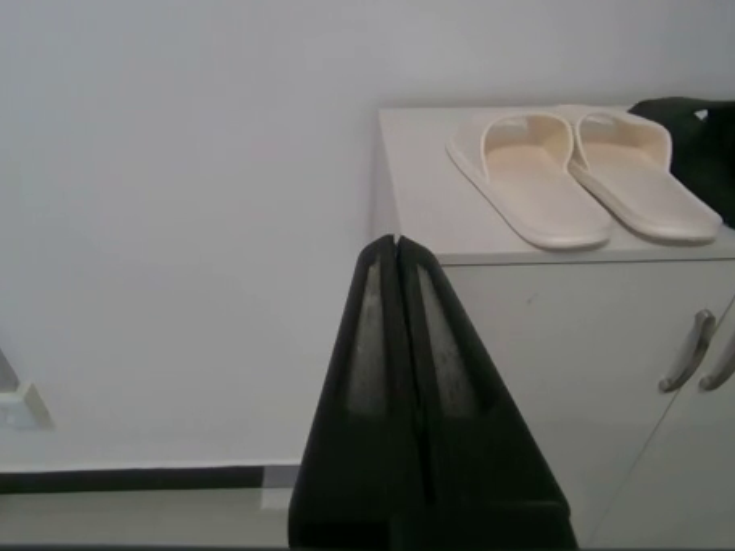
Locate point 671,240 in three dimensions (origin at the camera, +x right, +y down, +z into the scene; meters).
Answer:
(0.189, -0.022, 0.332)

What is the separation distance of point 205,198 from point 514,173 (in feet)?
1.09

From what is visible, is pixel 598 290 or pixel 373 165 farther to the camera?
pixel 373 165

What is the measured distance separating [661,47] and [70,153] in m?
0.59

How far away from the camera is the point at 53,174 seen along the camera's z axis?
0.53 metres

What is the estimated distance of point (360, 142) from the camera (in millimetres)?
533

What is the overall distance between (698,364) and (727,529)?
0.32 m

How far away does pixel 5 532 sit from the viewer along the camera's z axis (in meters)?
0.80

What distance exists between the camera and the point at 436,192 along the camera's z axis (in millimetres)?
370

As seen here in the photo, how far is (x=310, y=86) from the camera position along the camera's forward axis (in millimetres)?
498

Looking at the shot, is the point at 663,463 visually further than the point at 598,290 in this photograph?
Yes

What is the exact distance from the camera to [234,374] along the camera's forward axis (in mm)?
721

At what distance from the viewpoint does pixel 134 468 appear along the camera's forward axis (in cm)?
83.3

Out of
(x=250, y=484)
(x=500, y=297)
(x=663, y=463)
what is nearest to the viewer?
(x=500, y=297)

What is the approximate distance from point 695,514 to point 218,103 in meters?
0.64

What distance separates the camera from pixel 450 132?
0.46m

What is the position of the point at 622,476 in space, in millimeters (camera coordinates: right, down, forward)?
(239, 188, 498)

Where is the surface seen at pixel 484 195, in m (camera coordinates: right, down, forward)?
(0.080, -0.055, 0.367)

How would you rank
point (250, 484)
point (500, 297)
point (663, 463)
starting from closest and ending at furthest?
point (500, 297) < point (663, 463) < point (250, 484)

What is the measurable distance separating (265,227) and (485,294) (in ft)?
1.05

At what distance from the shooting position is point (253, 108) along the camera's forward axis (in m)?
0.51

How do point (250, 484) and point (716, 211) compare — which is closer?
point (716, 211)

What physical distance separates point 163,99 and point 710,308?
48.3 cm
